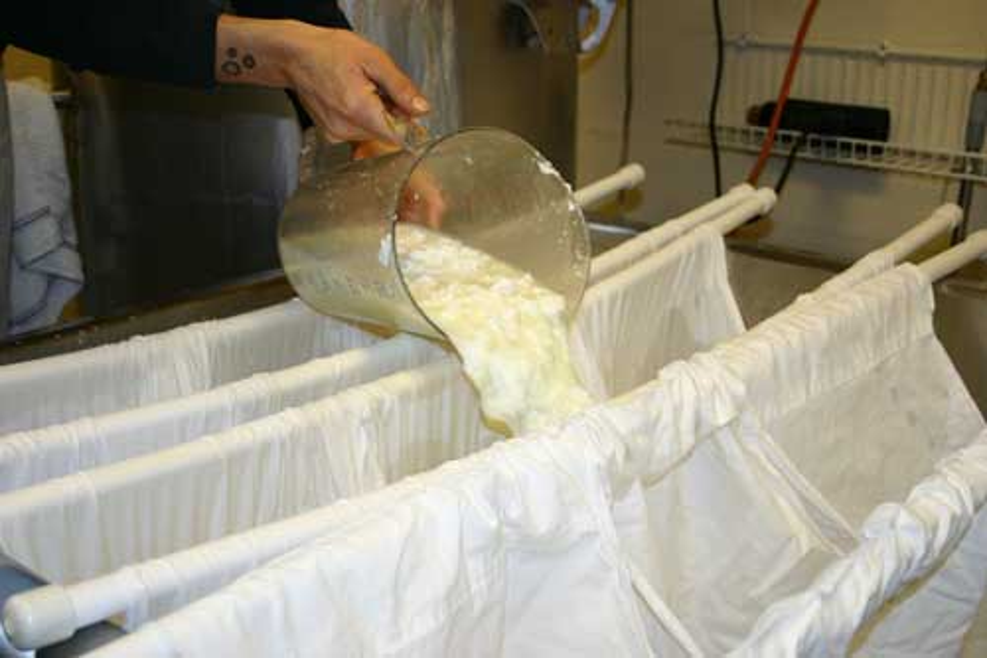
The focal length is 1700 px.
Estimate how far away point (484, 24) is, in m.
2.12
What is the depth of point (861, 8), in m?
2.14
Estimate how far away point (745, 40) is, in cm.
228.1
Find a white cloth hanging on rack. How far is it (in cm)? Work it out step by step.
Pixel: (656, 315)
Endpoints: (581, 372), (725, 259)
Apparent size = sqrt((725 - 581)^2 + (372 - 259)^2) = 183 px
Actual size: about 17.4 cm
Depth = focal length * actual size / apparent size = 1700 * 17.4 / 183 = 161.6 cm
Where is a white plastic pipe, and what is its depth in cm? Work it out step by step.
Pixel: (664, 234)
Endpoints: (591, 273), (753, 188)
Apparent size = sqrt((753 - 591)^2 + (273 - 188)^2) = 183 px
Actual size: about 17.6 cm
Depth = focal length * actual size / apparent size = 1700 * 17.6 / 183 = 163.5 cm
